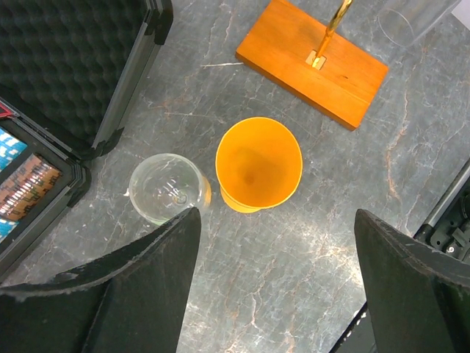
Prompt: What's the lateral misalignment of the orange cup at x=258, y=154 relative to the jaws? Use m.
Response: 0.023 metres left

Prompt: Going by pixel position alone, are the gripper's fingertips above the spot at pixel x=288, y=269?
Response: yes

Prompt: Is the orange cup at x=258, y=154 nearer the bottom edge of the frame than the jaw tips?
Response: no

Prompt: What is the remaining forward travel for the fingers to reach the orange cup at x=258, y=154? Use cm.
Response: 15.0 centimetres

